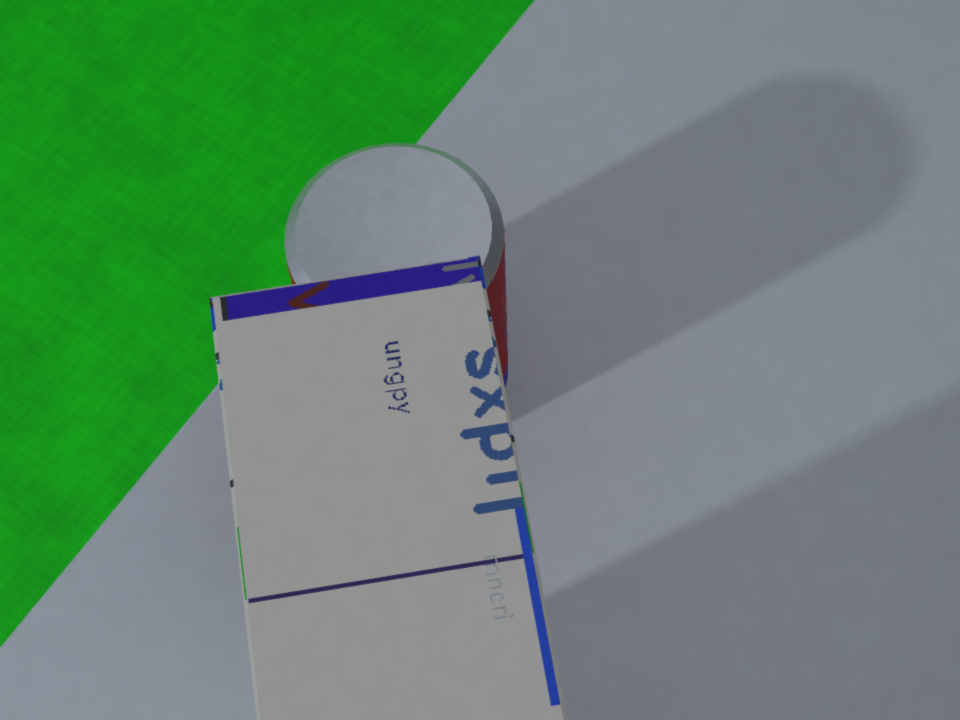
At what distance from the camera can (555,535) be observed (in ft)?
2.29

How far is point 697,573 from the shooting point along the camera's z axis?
0.69 m

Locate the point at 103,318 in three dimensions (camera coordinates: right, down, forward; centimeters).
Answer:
(-30.7, -3.4, 154.3)

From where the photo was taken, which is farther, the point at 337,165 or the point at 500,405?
the point at 337,165

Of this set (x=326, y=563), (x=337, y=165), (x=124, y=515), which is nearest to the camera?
(x=326, y=563)

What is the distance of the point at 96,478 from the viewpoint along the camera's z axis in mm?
1480

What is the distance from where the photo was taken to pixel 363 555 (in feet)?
1.23

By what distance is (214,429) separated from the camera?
2.368ft

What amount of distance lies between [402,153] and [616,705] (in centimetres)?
20.8

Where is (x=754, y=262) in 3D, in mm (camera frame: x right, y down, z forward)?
(109, -39, 748)

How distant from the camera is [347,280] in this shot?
402mm

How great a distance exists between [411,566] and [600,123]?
43.4cm

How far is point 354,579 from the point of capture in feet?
1.22

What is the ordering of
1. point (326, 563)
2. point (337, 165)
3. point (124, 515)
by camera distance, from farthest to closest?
point (124, 515) → point (337, 165) → point (326, 563)

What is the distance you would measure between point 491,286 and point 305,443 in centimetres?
25.2

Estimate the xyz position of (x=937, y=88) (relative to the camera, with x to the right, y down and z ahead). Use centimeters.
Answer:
(18.9, -11.2, 78.3)

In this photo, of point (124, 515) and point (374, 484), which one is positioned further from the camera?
point (124, 515)

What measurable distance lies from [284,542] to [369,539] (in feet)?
0.06

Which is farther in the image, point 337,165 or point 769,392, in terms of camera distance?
point 769,392

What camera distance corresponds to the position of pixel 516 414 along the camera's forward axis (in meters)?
0.72

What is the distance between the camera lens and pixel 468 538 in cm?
37.5

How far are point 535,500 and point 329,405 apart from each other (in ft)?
1.06

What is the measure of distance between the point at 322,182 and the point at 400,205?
0.093ft
